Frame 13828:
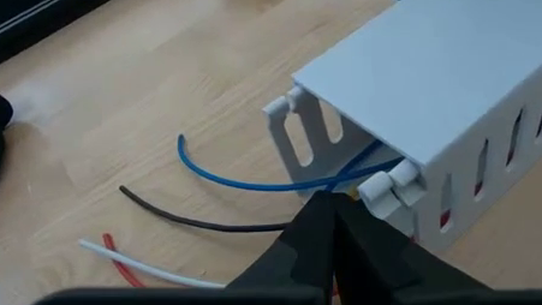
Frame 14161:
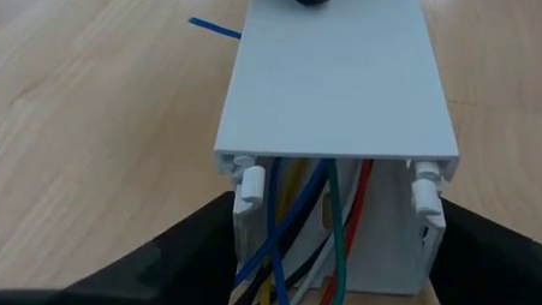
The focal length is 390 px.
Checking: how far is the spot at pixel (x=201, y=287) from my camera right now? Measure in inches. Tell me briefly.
Roughly 2.9 inches from the viewpoint.
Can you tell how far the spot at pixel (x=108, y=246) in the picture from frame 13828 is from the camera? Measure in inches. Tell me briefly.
I'd estimate 6.2 inches.
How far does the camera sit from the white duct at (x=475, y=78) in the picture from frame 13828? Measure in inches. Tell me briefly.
Depth: 3.6 inches.
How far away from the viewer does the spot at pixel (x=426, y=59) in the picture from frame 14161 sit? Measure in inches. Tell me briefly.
Around 3.6 inches.
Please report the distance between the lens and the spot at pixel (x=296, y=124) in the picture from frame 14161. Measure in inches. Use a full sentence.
The camera is 3.3 inches from the spot at pixel (x=296, y=124) in the picture from frame 14161.
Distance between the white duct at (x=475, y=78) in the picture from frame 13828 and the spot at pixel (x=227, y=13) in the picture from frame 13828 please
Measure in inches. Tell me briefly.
8.0 inches or so.
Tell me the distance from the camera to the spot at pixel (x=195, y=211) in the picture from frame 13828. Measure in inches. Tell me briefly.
6.2 inches from the camera.
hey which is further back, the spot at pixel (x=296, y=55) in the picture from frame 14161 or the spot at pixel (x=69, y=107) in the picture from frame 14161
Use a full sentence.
The spot at pixel (x=69, y=107) in the picture from frame 14161, it's more distant.
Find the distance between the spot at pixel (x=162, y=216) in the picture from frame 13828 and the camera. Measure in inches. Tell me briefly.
About 6.3 inches from the camera.
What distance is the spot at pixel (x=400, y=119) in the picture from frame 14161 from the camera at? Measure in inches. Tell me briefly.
3.2 inches or so.
